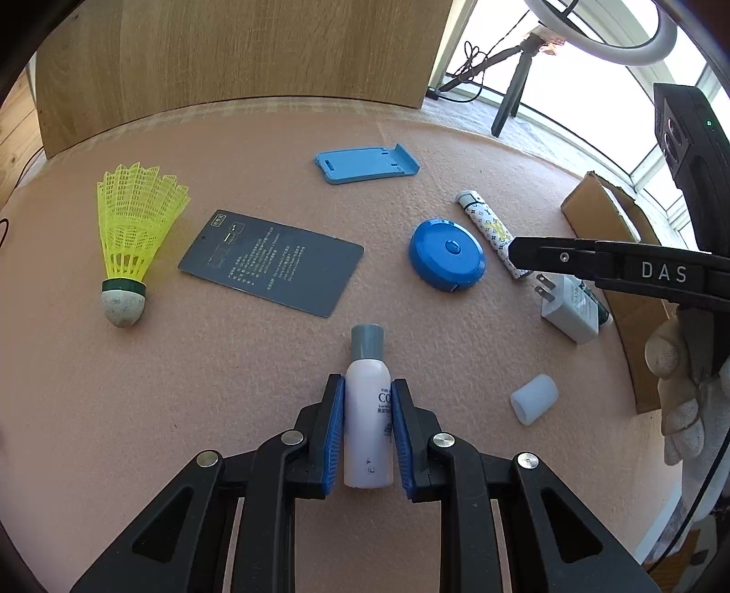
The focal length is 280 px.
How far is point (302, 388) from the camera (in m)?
0.124
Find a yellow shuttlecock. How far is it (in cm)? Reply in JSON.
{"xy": [132, 237], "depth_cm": 10.2}
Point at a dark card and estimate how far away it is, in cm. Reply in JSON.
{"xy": [272, 260], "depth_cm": 14.7}
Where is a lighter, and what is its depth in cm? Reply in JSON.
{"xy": [488, 226], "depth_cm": 18.9}
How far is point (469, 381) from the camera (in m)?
0.143
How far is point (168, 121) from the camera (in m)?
0.196
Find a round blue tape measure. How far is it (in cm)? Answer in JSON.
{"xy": [447, 258], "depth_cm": 15.8}
